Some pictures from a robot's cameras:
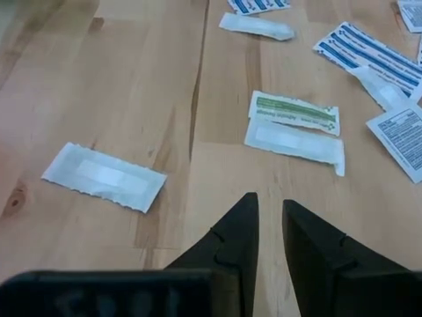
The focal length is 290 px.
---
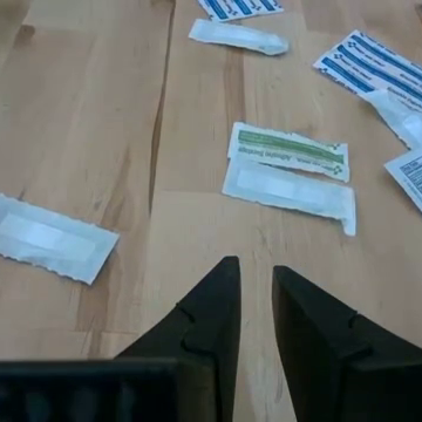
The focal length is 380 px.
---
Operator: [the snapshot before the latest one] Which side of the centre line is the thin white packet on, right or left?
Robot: left
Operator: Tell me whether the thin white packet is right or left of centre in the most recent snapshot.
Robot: left
